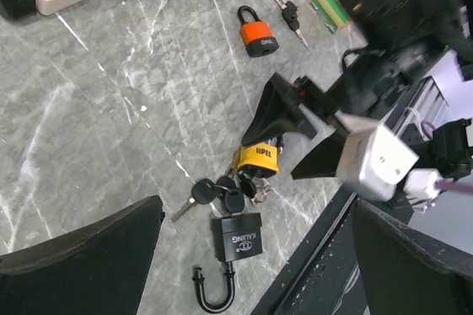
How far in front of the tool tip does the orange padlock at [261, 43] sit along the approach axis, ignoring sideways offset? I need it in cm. About 33.2 cm, forward only.
